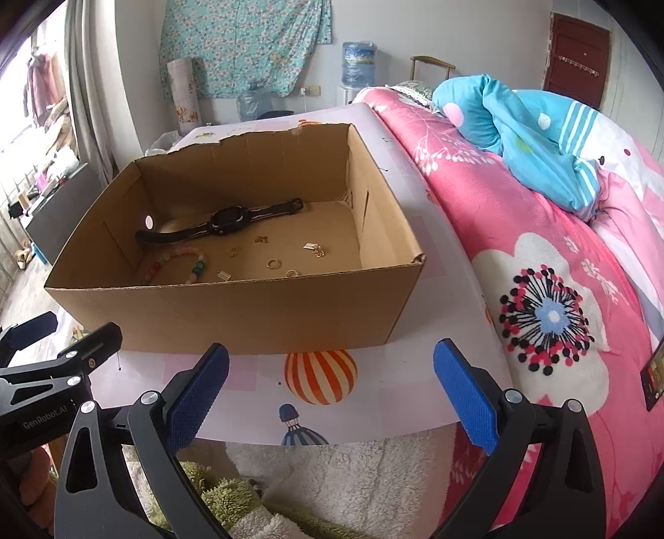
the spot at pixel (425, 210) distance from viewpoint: 0.31 metres
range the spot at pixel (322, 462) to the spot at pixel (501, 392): 0.21 metres
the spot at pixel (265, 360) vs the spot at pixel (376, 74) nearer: The spot at pixel (265, 360)
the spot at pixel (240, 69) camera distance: 1.37 metres
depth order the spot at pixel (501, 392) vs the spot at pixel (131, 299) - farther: The spot at pixel (131, 299)
